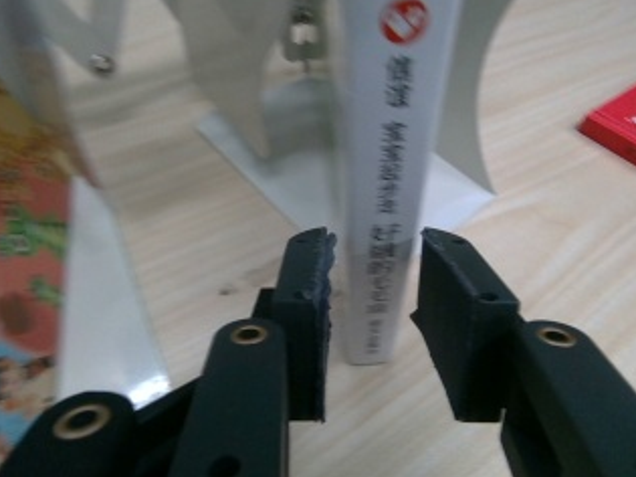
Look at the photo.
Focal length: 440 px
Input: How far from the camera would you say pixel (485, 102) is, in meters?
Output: Pixel (485, 102) sits about 0.256 m away.
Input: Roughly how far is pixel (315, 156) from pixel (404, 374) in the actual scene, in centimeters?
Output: The distance is about 11.6 cm.
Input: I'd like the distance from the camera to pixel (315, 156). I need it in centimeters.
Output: Depth: 22.0 cm.
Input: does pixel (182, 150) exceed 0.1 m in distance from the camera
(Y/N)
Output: Y
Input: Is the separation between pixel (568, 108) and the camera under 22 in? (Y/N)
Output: Y
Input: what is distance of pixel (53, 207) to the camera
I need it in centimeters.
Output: Maybe 17.7 cm.
